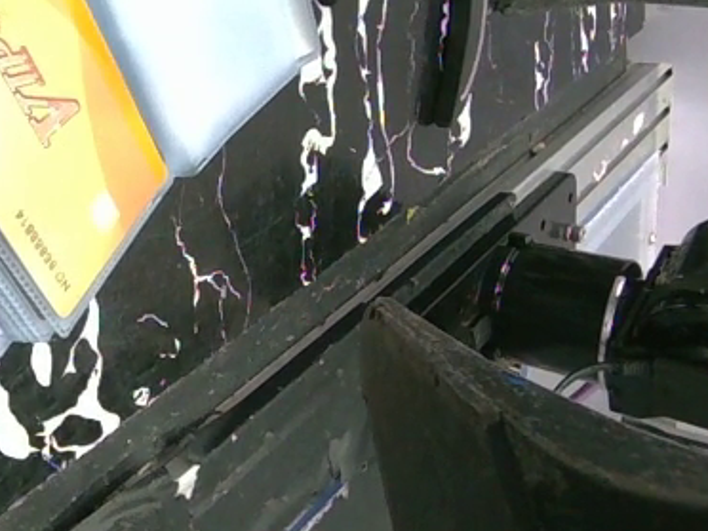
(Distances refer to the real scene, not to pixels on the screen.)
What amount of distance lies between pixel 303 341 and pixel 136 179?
12.8 cm

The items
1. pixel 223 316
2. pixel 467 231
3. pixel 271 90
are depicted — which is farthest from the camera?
pixel 467 231

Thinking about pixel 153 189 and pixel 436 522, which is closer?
pixel 436 522

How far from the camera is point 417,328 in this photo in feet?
0.423

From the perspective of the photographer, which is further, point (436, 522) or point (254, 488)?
point (254, 488)

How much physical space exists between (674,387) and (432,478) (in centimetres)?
28.4

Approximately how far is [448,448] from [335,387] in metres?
0.242

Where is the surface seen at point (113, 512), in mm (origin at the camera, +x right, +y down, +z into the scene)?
(-75, 77, 250)

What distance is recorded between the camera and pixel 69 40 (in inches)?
7.01

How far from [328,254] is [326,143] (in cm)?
4.3

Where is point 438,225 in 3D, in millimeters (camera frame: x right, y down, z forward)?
(37, -19, 398)

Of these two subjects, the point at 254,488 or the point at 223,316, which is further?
the point at 254,488

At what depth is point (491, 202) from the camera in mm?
445

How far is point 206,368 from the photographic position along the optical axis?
0.270 meters

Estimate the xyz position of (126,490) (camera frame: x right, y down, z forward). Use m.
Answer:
(-0.071, 0.071, 0.254)

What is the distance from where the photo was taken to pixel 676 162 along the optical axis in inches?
26.96

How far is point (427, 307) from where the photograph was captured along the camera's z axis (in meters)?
0.388

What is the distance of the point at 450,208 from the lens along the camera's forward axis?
0.403 metres

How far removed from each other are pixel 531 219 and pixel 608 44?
145 millimetres

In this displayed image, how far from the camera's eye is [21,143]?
0.168 metres

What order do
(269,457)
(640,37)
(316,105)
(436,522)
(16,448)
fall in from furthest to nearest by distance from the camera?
1. (640,37)
2. (269,457)
3. (316,105)
4. (16,448)
5. (436,522)

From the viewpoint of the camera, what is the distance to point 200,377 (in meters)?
0.269
